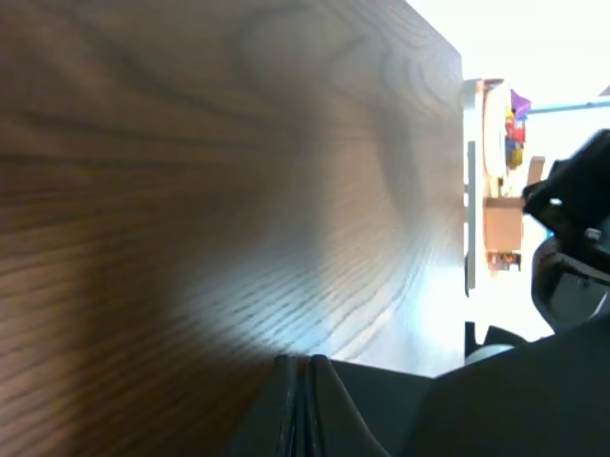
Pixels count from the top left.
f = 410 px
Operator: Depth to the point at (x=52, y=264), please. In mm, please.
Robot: 130 millimeters.
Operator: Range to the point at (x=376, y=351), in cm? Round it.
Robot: 42 centimeters.
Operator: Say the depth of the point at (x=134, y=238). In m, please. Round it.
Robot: 0.16 meters.
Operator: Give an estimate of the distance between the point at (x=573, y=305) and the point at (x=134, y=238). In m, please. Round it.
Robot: 0.29 meters.
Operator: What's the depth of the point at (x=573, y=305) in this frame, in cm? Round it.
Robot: 29 centimeters.
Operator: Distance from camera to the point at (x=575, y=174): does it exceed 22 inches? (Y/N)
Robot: N.
